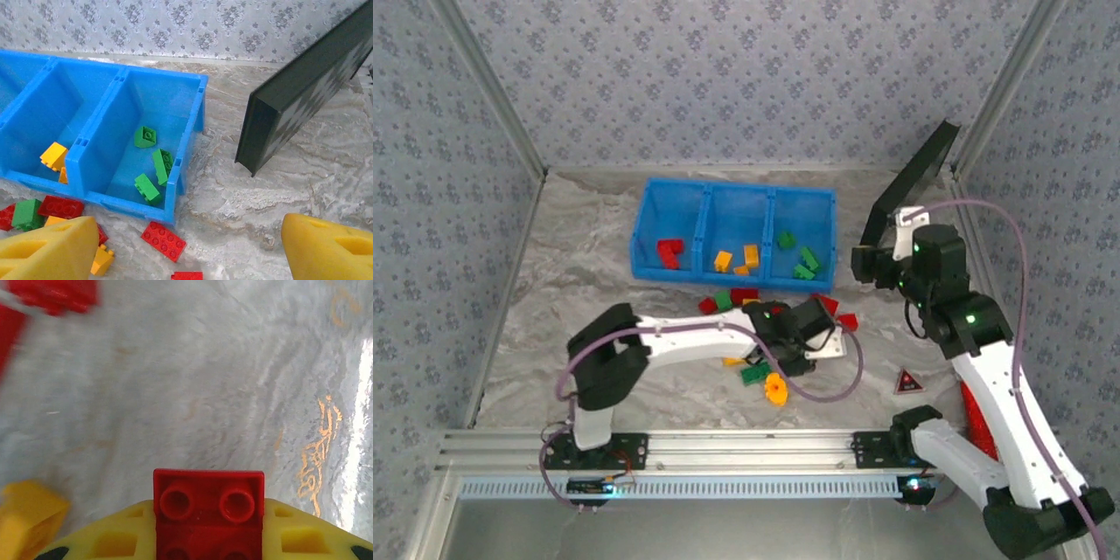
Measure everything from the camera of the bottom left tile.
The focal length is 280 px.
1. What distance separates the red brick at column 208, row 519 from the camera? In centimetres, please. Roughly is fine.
8 centimetres
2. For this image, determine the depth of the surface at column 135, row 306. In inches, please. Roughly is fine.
6 inches
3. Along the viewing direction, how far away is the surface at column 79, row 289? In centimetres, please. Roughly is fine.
13 centimetres
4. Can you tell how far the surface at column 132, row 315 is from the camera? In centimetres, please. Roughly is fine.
15 centimetres
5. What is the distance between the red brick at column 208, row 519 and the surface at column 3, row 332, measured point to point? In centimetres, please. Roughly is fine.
15 centimetres
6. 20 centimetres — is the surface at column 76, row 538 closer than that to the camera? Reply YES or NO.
YES
